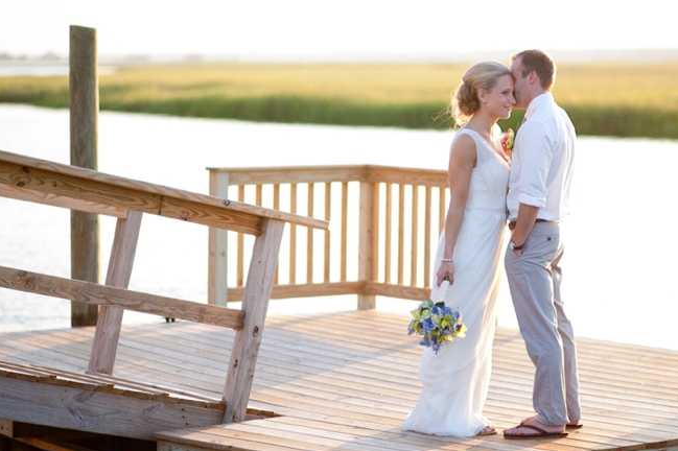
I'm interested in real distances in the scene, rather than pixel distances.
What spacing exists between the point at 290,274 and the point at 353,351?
2.81m

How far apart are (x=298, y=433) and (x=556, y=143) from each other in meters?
1.77

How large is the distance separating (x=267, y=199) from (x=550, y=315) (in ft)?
108

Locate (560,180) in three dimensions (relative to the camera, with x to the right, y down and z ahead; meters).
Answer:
(0.91, -0.19, 9.64)

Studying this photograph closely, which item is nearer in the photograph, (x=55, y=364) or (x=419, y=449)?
(x=419, y=449)

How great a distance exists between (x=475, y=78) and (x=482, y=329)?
111 centimetres

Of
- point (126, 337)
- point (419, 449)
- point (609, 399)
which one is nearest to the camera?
point (419, 449)

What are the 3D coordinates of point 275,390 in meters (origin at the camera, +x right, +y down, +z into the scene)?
(-0.33, 0.86, 12.15)

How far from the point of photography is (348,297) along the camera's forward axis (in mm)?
27839

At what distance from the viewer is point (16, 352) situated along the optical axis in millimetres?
14088

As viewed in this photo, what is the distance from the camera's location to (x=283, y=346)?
14758 millimetres

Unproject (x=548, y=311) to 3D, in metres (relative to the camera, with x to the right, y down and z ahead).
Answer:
(0.88, 0.36, 9.75)

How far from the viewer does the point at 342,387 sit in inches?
486

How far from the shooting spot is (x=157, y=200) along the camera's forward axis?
9627mm

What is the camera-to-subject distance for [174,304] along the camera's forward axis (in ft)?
32.3

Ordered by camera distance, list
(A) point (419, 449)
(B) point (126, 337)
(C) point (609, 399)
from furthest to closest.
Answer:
(B) point (126, 337)
(C) point (609, 399)
(A) point (419, 449)

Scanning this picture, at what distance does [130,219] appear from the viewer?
37.4 ft

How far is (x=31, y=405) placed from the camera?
9807 mm

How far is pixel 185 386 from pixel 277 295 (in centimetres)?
454

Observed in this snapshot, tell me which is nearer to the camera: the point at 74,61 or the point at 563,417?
the point at 563,417

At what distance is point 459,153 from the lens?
9.81 meters

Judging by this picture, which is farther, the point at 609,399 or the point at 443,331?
the point at 609,399

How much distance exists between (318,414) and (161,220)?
3767 cm
